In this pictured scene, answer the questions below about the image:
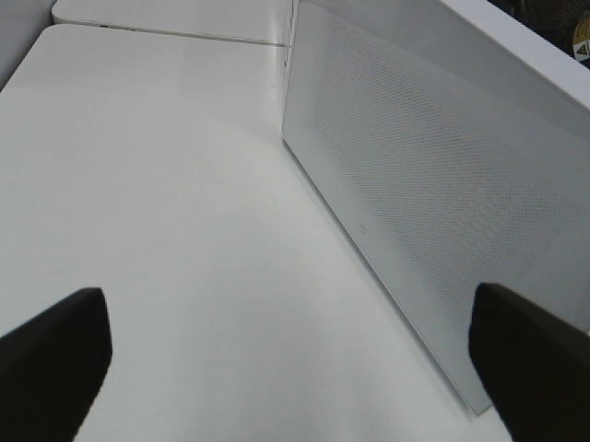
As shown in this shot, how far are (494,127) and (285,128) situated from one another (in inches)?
11.76

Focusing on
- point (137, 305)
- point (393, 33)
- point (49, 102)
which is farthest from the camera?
point (49, 102)

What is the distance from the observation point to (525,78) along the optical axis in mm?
235

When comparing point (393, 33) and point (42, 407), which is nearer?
point (42, 407)

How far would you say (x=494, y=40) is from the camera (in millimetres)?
246

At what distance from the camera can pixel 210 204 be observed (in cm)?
47.0

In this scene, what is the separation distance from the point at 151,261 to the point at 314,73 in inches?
9.16

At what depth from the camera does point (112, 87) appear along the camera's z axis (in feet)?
1.896

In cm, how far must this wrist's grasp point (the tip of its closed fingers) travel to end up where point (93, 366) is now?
5.0

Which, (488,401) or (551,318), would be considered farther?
(488,401)

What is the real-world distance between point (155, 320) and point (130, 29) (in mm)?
474

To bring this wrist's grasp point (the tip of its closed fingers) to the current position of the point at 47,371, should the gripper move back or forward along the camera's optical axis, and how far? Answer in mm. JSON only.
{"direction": "back", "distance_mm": 29}

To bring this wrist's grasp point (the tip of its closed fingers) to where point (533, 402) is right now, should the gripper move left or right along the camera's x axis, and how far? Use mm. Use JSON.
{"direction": "right", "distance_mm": 50}

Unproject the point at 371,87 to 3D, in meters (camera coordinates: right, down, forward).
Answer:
(0.062, -0.089, 0.357)

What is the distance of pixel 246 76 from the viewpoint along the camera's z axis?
0.628 meters

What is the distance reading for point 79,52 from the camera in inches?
24.38

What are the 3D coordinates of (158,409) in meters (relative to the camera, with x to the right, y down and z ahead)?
(-0.098, 0.152, 0.334)

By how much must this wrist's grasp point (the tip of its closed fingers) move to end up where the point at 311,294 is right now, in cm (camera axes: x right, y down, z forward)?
(1.6, 5.3, 29.2)

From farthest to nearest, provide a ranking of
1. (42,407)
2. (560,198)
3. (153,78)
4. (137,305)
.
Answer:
(153,78)
(137,305)
(560,198)
(42,407)

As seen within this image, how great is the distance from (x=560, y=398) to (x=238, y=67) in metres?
0.609

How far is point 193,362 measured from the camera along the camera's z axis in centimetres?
36.0

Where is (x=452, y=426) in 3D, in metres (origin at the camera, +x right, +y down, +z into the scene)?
(0.121, 0.173, 0.351)

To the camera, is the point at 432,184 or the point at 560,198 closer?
the point at 560,198

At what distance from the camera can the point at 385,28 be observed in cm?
32.4

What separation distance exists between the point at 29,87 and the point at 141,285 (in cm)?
32.5

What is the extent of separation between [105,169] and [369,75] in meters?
0.296

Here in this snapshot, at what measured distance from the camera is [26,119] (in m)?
0.522
